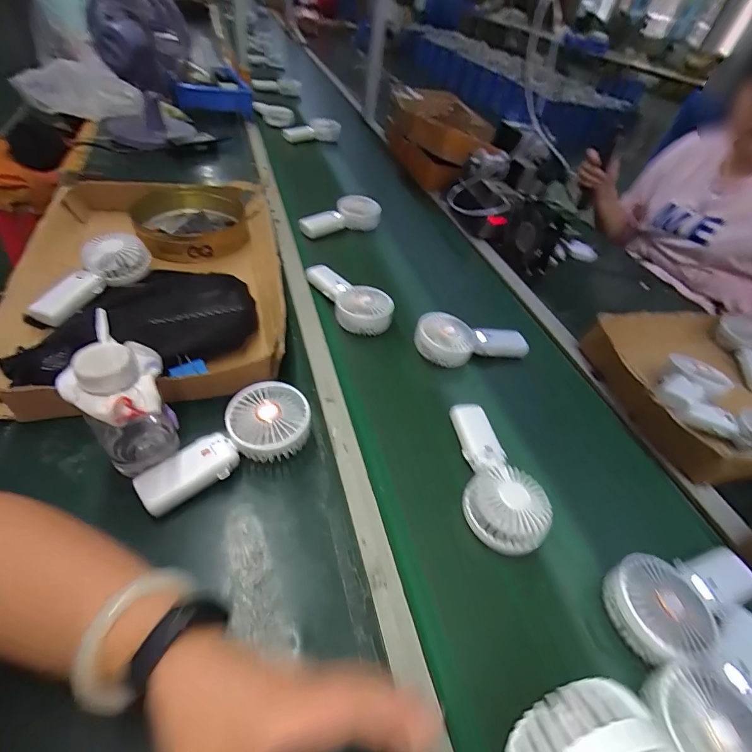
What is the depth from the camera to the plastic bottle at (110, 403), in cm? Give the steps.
Edges: (86, 345), (170, 457)
True size across the line of sight ≈ 13.2 cm
Size in the image = √((170 − 86)² + (457 − 345)²) = 140 px
Focal length ≈ 400 px
Distance = focal length × true size / size in the image = 400 × 13.2 / 140 = 37.7 cm
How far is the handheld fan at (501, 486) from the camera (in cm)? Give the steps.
Edges: (449, 410), (545, 538)
True size across the line of sight ≈ 18.7 cm
Size in the image = √((545 − 449)² + (538 − 410)²) = 160 px
Distance = focal length × true size / size in the image = 400 × 18.7 / 160 = 46.8 cm
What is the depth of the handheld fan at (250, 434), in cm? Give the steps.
Edges: (133, 485), (308, 402)
True size across the line of sight ≈ 21.2 cm
Size in the image = √((308 − 133)² + (485 − 402)²) = 194 px
Distance = focal length × true size / size in the image = 400 × 21.2 / 194 = 43.7 cm
